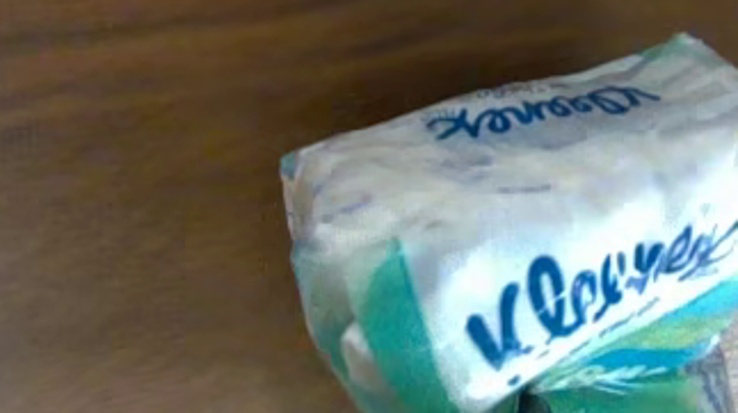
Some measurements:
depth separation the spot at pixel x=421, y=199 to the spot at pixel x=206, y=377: 3.1 cm
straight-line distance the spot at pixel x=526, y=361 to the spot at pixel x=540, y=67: 4.3 cm
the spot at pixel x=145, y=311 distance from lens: 9.7 cm
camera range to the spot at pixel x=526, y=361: 7.4 cm
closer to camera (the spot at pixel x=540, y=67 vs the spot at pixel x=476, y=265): the spot at pixel x=476, y=265
